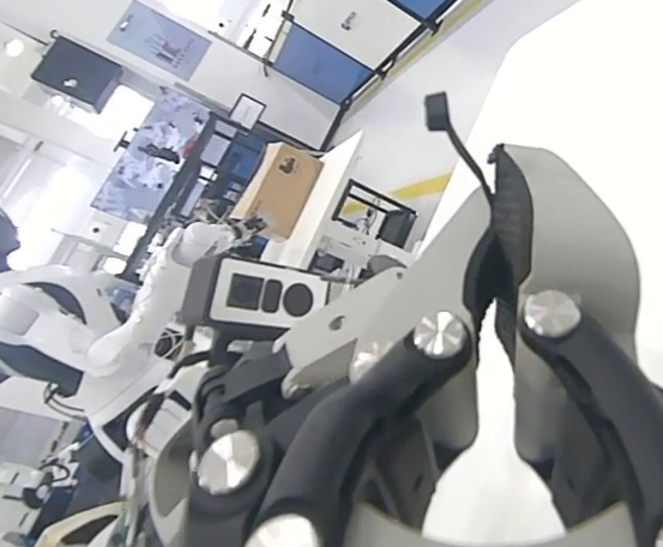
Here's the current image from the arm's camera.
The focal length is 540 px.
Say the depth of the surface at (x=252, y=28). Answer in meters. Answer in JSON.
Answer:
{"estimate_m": 5.27}
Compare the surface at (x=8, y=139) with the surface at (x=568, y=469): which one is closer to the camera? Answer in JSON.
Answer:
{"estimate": "surface at (x=568, y=469)"}
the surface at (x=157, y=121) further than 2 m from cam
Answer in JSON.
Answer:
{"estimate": true}
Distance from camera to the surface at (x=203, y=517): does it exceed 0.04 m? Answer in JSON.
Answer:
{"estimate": true}
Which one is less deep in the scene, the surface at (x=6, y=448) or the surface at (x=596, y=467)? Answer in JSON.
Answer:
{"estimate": "surface at (x=596, y=467)"}
